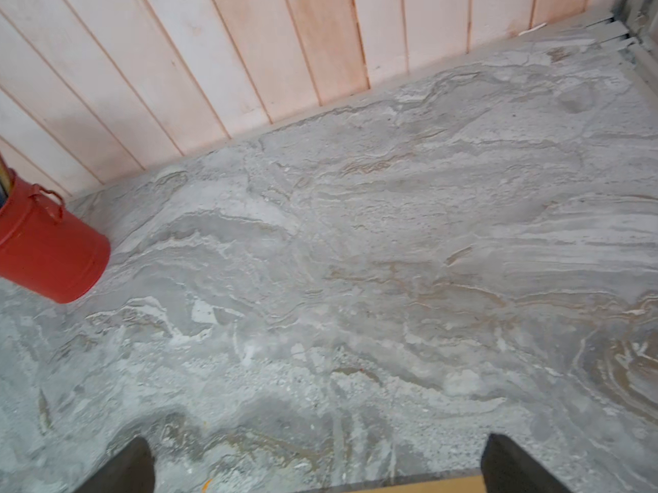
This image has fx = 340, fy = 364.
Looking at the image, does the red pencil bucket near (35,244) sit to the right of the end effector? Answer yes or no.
No

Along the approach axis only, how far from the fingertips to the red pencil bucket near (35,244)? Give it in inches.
Still 9.9 in.

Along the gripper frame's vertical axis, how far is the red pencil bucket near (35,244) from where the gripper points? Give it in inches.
Go 2.0 in down.

